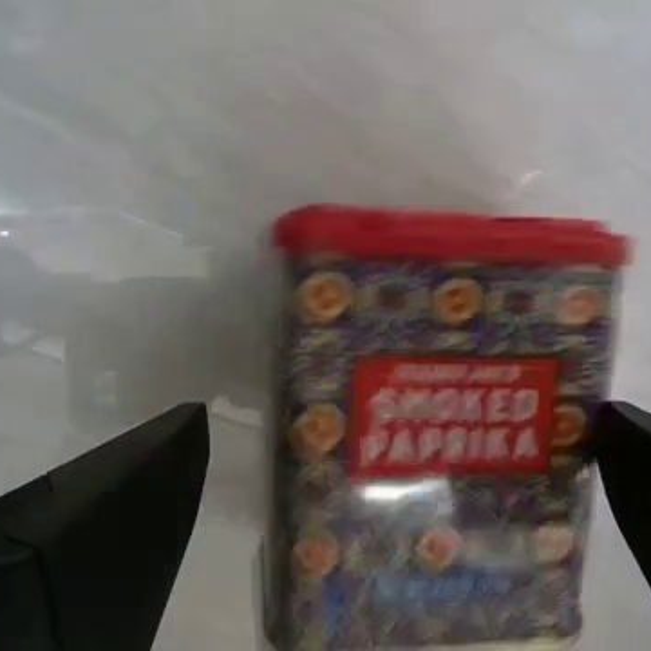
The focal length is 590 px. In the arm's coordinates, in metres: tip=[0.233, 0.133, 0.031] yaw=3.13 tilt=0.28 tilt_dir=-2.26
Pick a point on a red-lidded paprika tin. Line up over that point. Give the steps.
Red-lidded paprika tin: pixel (445, 310)
Spot straight below the gripper: (408, 432)
Gap right in the picture ≈ 0.003 m
Gap up in the picture ≈ 0.024 m
Picture right, in the arm's axes = (cos(yaw), sin(yaw)) = (cos(3.13), sin(3.13)) = (-1.000, 0.012)
Picture up, in the arm's axes = (-sin(yaw), cos(yaw)) = (-0.012, -1.000)
Move = gap right × picture right + gap up × picture up = 0.003 × (-1.000, 0.012) + 0.024 × (-0.012, -1.000) = (-0.003, -0.024) m
New position = tip + move = (0.233, 0.133) + (-0.003, -0.024) = (0.230, 0.109) m
Distance to move = √((-0.003)² + (-0.024)²) = 0.024 m
Lined up already (within 0.02 m)? 0.024 ≥ 0.02, so no
